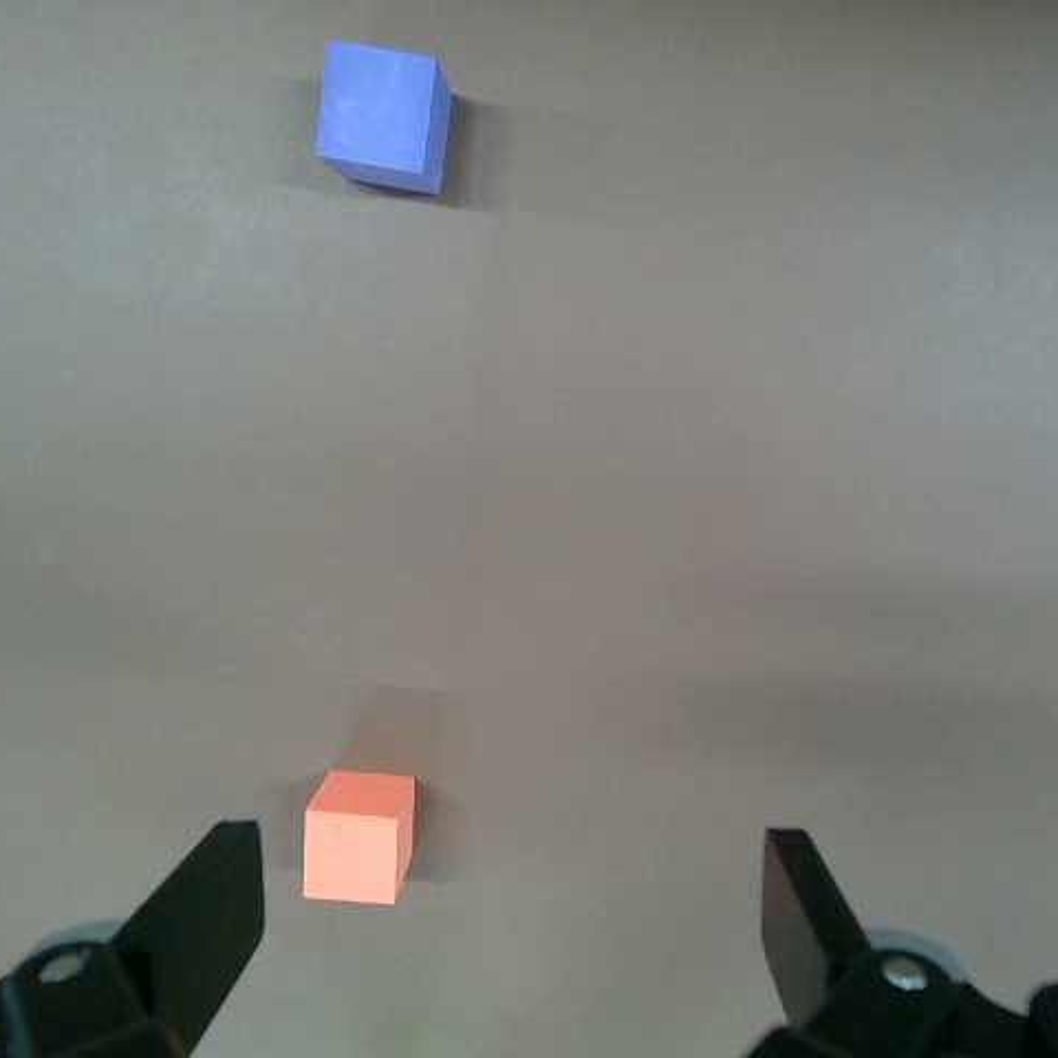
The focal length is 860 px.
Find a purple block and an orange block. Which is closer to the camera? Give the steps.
Purple block: at (384, 115), depth ≈ 46.2 cm
Orange block: at (355, 836), depth ≈ 54.8 cm
Compare the depths: 46.2 < 54.8
Closer: purple block
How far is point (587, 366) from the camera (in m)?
0.55
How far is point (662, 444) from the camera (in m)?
0.56
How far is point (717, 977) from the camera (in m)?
0.63
